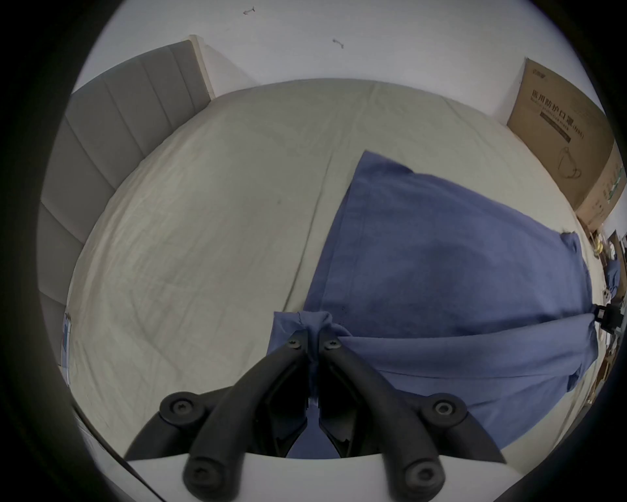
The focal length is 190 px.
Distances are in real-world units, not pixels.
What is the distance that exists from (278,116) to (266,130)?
69mm

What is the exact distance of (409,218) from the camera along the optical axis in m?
0.163

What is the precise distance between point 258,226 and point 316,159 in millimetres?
120

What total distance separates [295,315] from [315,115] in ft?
1.171

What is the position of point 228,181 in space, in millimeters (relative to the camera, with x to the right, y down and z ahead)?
(-111, -90, 213)

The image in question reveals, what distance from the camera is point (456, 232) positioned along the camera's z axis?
152mm

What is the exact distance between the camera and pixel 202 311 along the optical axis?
0.136 m

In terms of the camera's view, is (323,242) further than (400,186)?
No

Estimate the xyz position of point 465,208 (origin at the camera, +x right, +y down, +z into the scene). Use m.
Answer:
(0.174, -0.050, 0.163)

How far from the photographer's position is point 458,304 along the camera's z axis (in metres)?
0.121

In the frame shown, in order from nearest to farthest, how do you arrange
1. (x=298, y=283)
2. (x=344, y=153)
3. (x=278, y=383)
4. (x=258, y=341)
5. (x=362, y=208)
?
(x=278, y=383)
(x=258, y=341)
(x=298, y=283)
(x=362, y=208)
(x=344, y=153)

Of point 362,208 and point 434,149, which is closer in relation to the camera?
point 362,208

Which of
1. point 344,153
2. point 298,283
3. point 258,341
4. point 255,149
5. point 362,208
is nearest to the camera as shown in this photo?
point 258,341

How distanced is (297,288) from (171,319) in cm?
12.6

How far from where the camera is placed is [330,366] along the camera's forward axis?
7.4 centimetres

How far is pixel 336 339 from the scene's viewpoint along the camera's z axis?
92mm

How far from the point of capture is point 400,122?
0.278 meters

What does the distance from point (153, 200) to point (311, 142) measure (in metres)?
0.271

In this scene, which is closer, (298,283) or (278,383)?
(278,383)

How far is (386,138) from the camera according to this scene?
0.242 meters

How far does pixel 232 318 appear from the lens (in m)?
0.133

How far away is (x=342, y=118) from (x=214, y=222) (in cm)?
29.0

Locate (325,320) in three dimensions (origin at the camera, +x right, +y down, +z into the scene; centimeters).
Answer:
(0.7, 4.6, 11.7)
